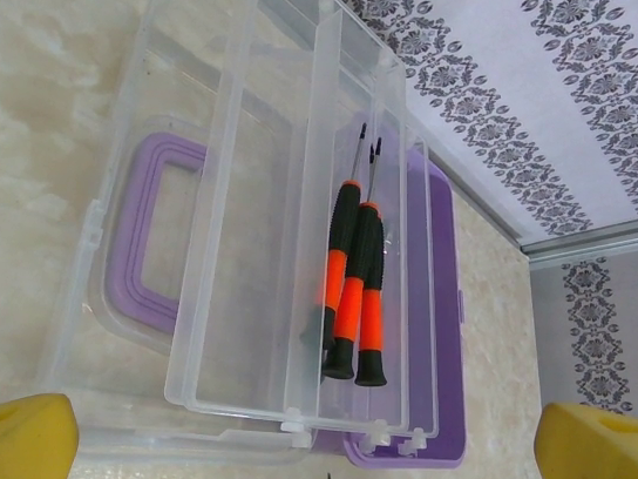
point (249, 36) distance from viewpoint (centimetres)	20.5
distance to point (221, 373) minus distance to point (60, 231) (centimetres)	5.3
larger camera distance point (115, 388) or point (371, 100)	point (371, 100)
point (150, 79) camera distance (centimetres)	31.5
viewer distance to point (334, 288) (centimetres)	22.3
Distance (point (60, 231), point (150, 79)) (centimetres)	12.8
